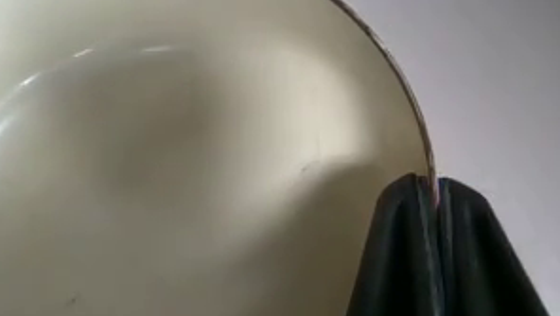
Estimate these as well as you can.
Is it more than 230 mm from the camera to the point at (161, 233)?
nope
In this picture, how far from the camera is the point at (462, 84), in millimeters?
Depth: 182 mm.
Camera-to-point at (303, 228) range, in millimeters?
The camera is 162 mm from the point at (303, 228).
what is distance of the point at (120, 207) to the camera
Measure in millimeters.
Roughly 180 mm.
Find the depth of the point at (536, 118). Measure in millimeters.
Its depth is about 171 mm.
